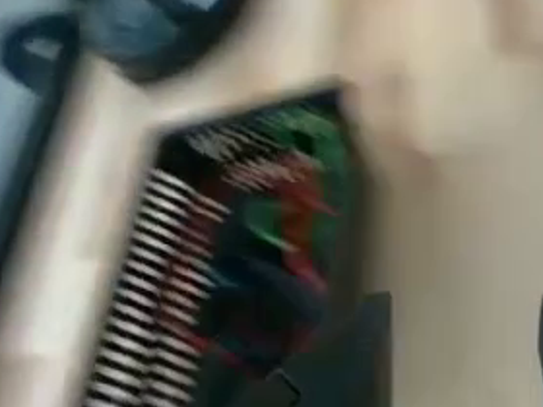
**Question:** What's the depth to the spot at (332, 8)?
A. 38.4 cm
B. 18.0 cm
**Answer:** A

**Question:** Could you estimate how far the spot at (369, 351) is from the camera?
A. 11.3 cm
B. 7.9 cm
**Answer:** B

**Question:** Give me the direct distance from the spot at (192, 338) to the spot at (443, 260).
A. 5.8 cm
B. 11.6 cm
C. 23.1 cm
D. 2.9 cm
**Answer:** B

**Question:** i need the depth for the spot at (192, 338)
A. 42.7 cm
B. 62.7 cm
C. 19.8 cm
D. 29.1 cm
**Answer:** D

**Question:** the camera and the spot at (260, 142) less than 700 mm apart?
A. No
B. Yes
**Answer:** B

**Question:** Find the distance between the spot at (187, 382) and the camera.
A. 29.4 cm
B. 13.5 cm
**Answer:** A

